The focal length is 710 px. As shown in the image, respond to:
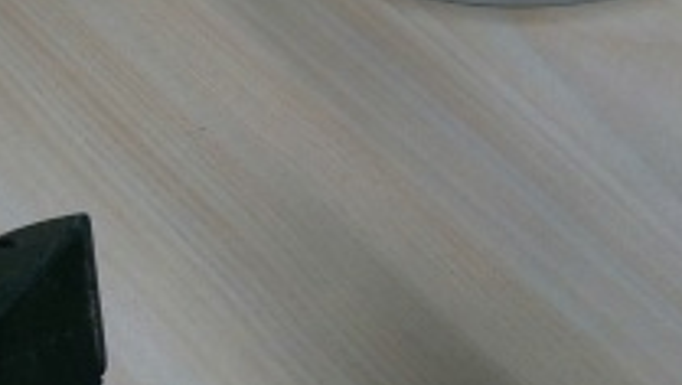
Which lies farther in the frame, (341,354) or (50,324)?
(341,354)

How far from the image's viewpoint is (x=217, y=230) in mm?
179

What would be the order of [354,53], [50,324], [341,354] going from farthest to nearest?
[354,53]
[341,354]
[50,324]

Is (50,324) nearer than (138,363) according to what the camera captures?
Yes

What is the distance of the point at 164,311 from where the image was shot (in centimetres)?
17.5

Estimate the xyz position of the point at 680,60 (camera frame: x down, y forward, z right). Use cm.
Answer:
(-3.3, 17.6, 8.6)

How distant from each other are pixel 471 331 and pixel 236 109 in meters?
0.083

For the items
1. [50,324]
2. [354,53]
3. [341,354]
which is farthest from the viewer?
[354,53]

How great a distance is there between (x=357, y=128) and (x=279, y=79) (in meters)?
0.026

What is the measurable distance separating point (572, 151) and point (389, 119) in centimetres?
4.6

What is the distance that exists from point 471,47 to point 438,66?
0.010m

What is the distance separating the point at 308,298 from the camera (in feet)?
0.562

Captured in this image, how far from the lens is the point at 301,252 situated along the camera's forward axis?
0.175 m

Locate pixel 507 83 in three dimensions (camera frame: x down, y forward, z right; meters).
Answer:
(-0.028, 0.180, 0.043)

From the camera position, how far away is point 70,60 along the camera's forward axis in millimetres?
199

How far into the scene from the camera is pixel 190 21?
0.647 ft

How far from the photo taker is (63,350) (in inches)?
3.24

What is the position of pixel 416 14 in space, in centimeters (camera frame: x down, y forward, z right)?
(-4.7, 18.9, 2.0)

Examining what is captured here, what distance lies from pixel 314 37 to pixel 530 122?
0.200 feet

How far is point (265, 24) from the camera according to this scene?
19.4 cm

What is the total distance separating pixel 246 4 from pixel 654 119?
0.364 ft

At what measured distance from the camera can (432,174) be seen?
0.176 m
